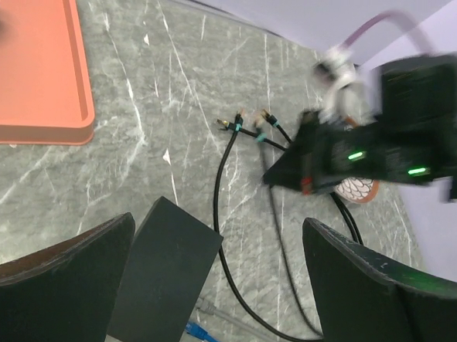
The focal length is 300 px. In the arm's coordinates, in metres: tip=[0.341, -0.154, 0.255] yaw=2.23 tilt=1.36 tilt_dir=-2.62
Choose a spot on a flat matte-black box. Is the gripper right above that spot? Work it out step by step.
Flat matte-black box: at (164, 286)
Going straight down, the gripper lands at: (107, 279)
Offset right in the image ≈ 0.058 m
Offset up in the image ≈ -0.007 m
Image right, in the arm's axes = (cos(yaw), sin(yaw)) = (cos(2.23), sin(2.23)) = (-0.612, 0.790)
Image up, in the arm's axes = (-sin(yaw), cos(yaw)) = (-0.790, -0.612)
Move = offset right × image right + offset up × image up = 0.058 × (-0.612, 0.790) + (-0.007) × (-0.790, -0.612) = (-0.030, 0.050) m
Target = tip + move = (0.341, -0.154) + (-0.030, 0.050) = (0.311, -0.104) m
Length of the move = √((-0.030)² + 0.050²) = 0.058 m
Lined up (within 0.02 m)? 0.058 ≥ 0.02, so no
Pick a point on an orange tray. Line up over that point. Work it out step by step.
Orange tray: at (28, 93)
Going straight down, the gripper lands at: (107, 279)
Offset right in the image ≈ -0.123 m
Offset up in the image ≈ 0.188 m
Image right, in the arm's axes = (cos(yaw), sin(yaw)) = (cos(2.23), sin(2.23)) = (-0.612, 0.790)
Image up, in the arm's axes = (-sin(yaw), cos(yaw)) = (-0.790, -0.612)
Move = offset right × image right + offset up × image up = -0.123 × (-0.612, 0.790) + 0.188 × (-0.790, -0.612) = (-0.073, -0.212) m
Target = tip + move = (0.341, -0.154) + (-0.073, -0.212) = (0.268, -0.366) m
Length of the move = √((-0.073)² + (-0.212)²) = 0.224 m
Lined up to begin with (within 0.02 m)? 0.224 ≥ 0.02, so no
